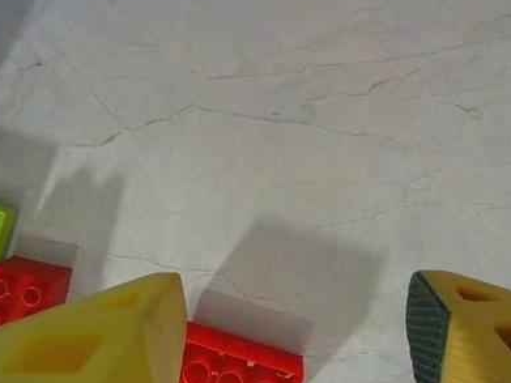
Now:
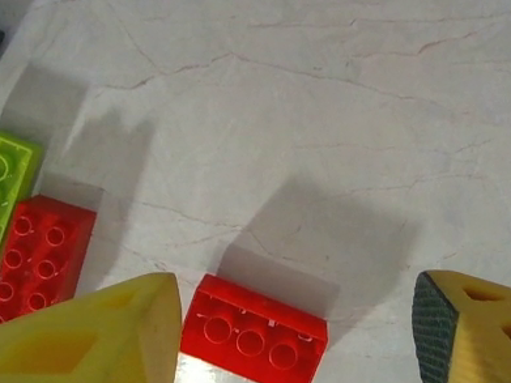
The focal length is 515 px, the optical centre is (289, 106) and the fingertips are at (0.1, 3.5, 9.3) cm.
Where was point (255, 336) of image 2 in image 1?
[234, 378]
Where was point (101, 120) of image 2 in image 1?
[71, 179]
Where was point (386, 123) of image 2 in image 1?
[343, 160]
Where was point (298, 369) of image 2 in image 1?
out of view
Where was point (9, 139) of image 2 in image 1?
out of view
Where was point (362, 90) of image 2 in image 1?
[319, 131]
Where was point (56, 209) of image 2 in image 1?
[32, 269]
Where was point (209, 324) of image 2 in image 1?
[188, 370]
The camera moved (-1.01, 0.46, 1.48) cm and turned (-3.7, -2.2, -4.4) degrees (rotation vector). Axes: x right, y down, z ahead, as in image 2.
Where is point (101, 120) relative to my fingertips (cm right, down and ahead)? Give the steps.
Same point in image 1: (71, 179)
Lens distortion: small
Corrected for the turn = (71, 179) rotated by (3.7, 2.2, 4.4) degrees = (92, 129)
Shift in x = 92 - 101 = -9 px, too small to triangulate
Depth ≈ 25.3 cm
Right of the camera = (x - centre x) × depth / focal length = (101 - 289) × 25.3 / 515 = -9.2 cm
Down from the camera = (y - centre y) × depth / focal length = (120 - 106) × 25.3 / 515 = 0.7 cm
From the fingertips = (right, down, depth) - fingertips = (-9.2, 0.7, 25.3) - (0.1, 3.5, 9.3) = (-9.3, -2.8, 16.0) cm
Is that point where the fingertips would close? no
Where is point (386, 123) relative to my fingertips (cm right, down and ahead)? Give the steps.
Same point in image 1: (343, 160)
Lens distortion: small
Corrected for the turn = (343, 160) rotated by (3.7, 2.2, 4.4) degrees = (360, 131)
Shift in x = 360 - 386 = -26 px
Pixels from centre = 360 - 289 = 71 px
Depth = (focal length × move right - pixels from centre × move ahead) / shift = (515 × (-1.01) - 71 × 1.48) / (-26) = (-520.15 - 105.08) / (-26) = -625.23 / (-26) = 24.0 cm
Right of the camera = (x - centre x) × depth / focal length = (386 - 289) × 24.0 / 515 = 4.5 cm
Down from the camera = (y - centre y) × depth / focal length = (123 - 106) × 24.0 / 515 = 0.8 cm
From the fingertips = (right, down, depth) - fingertips = (4.5, 0.8, 24.0) - (0.1, 3.5, 9.3) = (4.4, -2.7, 14.7) cm
Is that point where the fingertips would close? no
